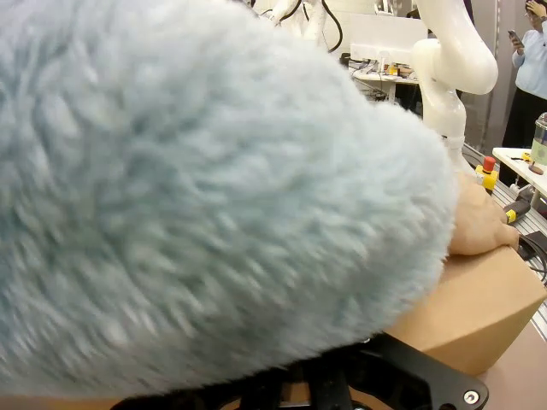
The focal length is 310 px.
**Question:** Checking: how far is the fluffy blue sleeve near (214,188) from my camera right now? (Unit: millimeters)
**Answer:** About 59 mm.

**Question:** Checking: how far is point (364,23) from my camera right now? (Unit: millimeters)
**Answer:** About 1900 mm.

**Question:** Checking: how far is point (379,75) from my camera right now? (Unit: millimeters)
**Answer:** About 1973 mm.

